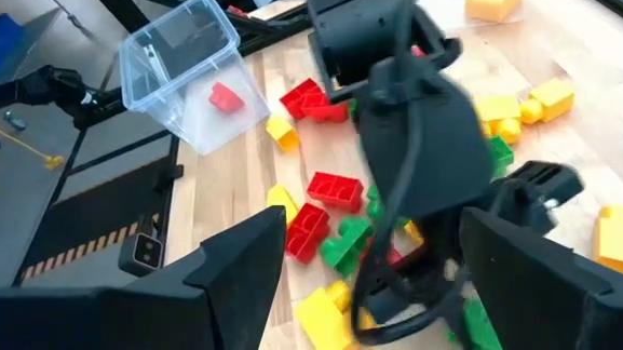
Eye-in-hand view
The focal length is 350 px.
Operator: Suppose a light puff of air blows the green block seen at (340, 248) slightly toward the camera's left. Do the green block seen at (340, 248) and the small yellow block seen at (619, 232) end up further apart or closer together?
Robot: Further apart
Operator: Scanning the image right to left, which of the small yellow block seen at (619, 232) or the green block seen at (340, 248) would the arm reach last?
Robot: The green block
